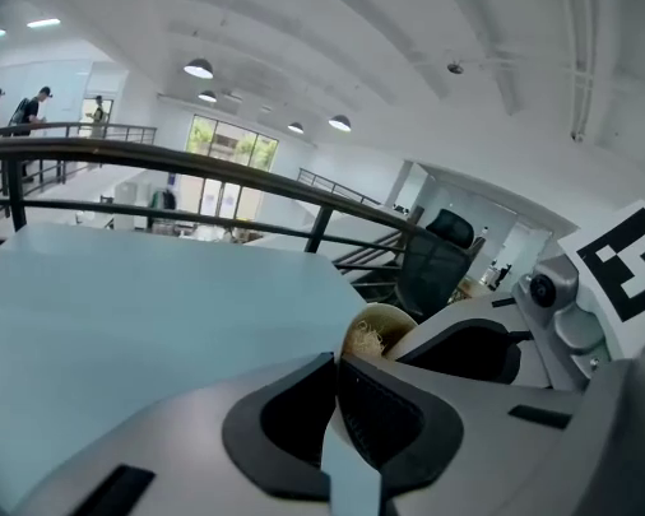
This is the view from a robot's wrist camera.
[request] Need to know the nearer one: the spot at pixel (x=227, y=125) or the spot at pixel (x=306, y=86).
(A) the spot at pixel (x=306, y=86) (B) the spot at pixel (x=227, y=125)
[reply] (A) the spot at pixel (x=306, y=86)
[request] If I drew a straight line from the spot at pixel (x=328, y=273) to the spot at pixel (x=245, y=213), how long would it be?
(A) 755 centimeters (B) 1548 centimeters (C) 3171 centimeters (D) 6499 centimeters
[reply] (A) 755 centimeters
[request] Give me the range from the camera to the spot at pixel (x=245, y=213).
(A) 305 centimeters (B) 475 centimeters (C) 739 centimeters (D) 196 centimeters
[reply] (C) 739 centimeters
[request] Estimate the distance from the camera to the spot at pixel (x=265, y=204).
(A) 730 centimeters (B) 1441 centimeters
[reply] (A) 730 centimeters
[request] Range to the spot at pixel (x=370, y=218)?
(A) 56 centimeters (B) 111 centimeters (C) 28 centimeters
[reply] (B) 111 centimeters
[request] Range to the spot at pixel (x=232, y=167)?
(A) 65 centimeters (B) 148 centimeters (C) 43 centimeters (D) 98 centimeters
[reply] (A) 65 centimeters
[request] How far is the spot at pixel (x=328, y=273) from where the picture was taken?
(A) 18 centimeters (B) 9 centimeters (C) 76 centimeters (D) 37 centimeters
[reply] (C) 76 centimeters
